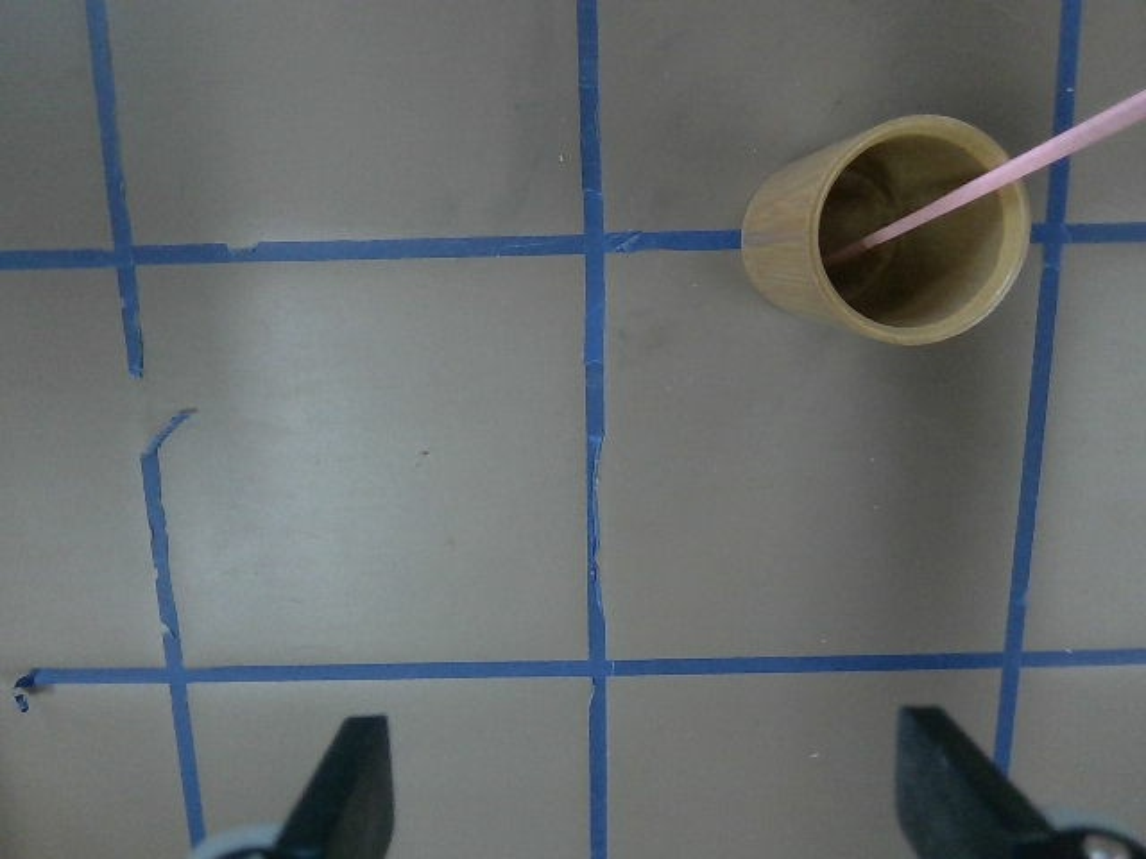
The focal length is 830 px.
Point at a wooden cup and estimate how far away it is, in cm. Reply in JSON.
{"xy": [921, 287], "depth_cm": 38.0}
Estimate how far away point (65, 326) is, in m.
0.443
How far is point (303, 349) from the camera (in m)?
0.445
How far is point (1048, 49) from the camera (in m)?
0.410
